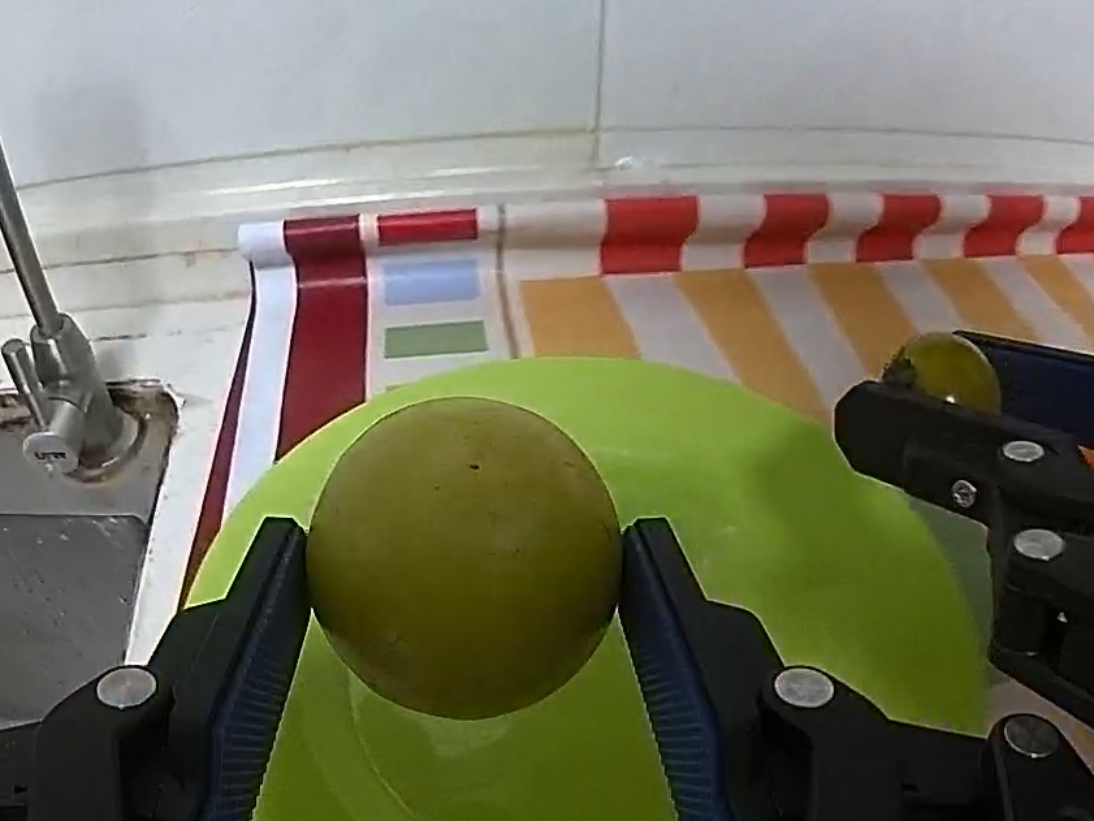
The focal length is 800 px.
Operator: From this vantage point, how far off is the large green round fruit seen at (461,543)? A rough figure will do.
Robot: around 10 cm
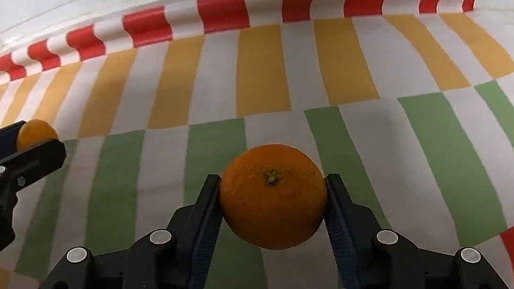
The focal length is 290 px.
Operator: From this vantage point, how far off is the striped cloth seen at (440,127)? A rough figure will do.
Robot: around 17 cm
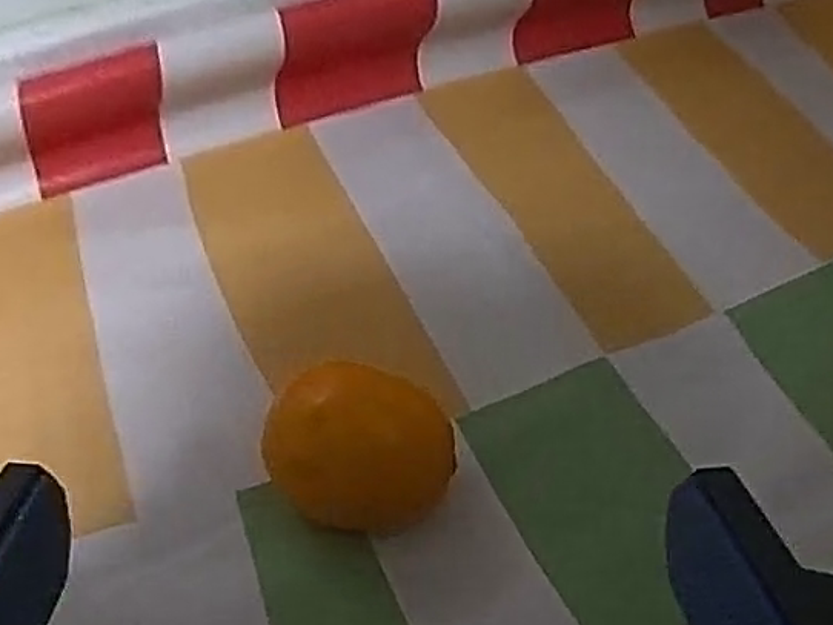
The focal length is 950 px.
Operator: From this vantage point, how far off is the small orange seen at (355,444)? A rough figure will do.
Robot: around 16 cm
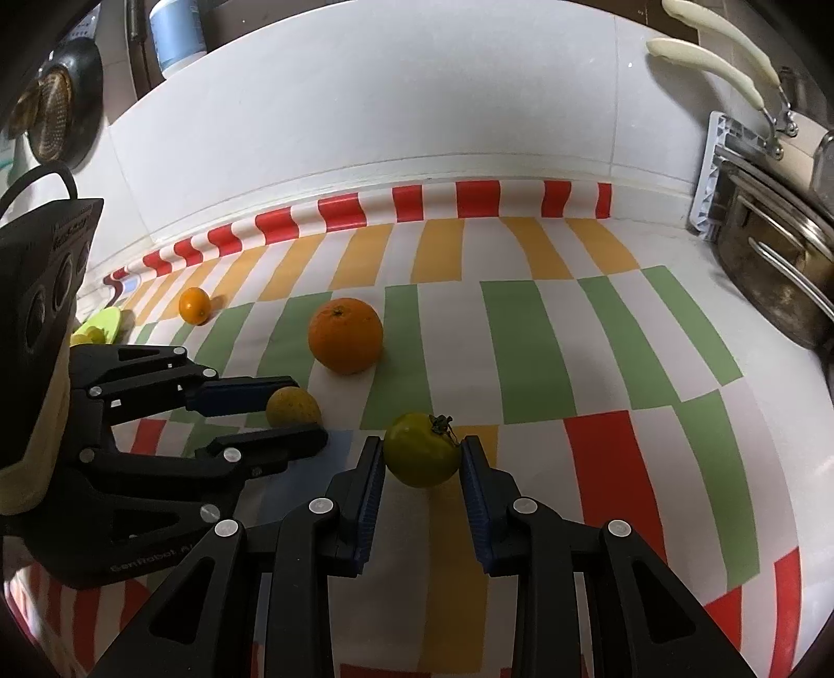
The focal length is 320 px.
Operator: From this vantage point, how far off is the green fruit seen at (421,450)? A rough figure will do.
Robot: around 11 cm
